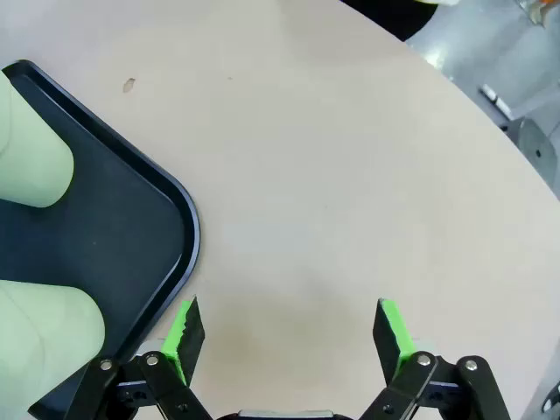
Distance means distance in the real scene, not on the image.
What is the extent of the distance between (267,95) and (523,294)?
355 millimetres

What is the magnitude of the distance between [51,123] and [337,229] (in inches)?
11.57

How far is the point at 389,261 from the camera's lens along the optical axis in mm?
267

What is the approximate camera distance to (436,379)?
0.276ft

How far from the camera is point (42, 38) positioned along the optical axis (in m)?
0.26

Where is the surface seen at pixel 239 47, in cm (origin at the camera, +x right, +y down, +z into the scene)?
(-4.1, -17.0, 28.3)

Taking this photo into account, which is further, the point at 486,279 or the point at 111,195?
the point at 486,279

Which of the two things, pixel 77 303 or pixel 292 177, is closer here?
pixel 77 303

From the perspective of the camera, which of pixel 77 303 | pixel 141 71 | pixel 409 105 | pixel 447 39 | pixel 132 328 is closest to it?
pixel 77 303

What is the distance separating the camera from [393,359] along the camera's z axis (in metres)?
0.10

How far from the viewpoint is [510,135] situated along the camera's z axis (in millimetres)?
949

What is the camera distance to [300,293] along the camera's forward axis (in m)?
0.25

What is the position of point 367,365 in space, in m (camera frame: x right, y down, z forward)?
(0.075, 0.127, 0.249)

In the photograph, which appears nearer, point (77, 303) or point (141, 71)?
point (77, 303)

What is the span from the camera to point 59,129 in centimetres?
24.6

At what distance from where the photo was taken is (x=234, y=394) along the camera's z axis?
0.23 meters

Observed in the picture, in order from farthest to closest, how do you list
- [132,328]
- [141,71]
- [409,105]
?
[409,105]
[141,71]
[132,328]

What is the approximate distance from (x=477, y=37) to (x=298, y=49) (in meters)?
1.88

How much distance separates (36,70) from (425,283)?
45.5cm

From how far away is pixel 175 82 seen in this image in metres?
0.27

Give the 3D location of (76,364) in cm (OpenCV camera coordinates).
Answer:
(-13.9, 9.9, 16.7)

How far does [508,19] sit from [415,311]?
253.6 centimetres

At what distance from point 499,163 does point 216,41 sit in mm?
340
